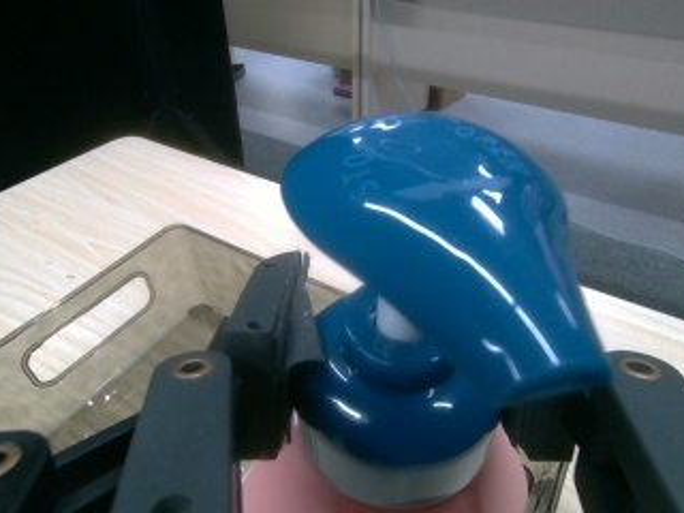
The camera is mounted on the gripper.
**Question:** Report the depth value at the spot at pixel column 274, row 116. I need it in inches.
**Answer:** 85.0in

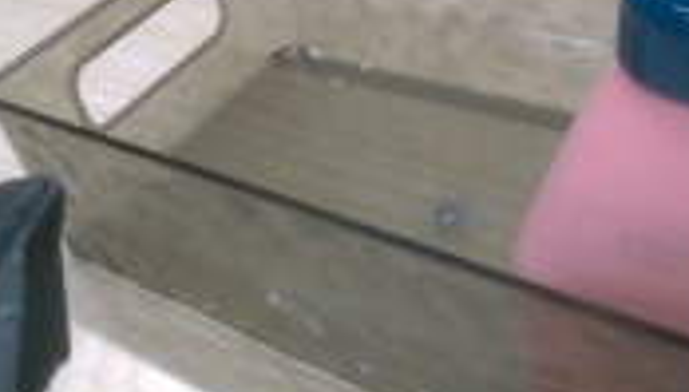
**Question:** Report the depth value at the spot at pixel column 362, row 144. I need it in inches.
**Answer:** 13.7in

